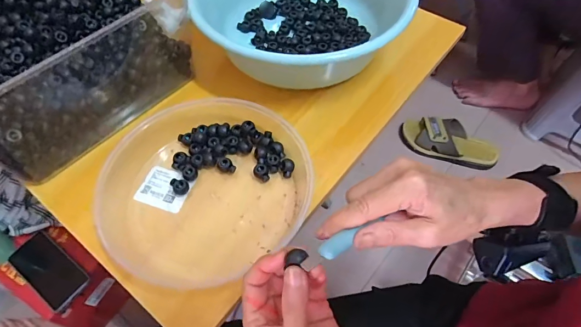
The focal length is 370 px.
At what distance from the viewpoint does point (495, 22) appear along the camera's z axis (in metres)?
0.971

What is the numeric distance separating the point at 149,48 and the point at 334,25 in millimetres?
278

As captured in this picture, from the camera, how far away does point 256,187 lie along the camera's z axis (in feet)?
1.439

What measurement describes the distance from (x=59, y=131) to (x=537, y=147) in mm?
1202

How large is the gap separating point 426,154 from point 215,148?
2.560ft

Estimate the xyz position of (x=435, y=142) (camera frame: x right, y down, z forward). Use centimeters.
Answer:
(40.3, -5.7, 103.3)

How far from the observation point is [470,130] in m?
1.169

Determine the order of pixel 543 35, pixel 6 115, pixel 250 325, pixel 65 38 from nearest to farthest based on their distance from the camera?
pixel 250 325, pixel 6 115, pixel 65 38, pixel 543 35

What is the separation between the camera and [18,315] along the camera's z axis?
900 mm

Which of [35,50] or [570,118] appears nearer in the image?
[35,50]

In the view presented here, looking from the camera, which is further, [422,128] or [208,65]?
[422,128]

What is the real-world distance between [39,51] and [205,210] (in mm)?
286

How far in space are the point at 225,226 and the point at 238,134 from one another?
0.402 ft

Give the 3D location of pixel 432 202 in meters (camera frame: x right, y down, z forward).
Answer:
(0.103, 0.029, 0.271)

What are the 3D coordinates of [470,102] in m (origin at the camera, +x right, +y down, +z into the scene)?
(0.574, -0.193, 1.185)

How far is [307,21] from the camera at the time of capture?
593 millimetres

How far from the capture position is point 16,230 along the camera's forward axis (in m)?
0.729

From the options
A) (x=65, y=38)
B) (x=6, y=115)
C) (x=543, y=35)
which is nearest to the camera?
(x=6, y=115)

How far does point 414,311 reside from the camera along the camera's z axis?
17.23 inches

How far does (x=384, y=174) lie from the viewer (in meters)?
0.295

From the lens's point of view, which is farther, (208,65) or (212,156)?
(208,65)

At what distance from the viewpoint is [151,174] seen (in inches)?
17.82

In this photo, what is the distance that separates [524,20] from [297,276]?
3.310 feet
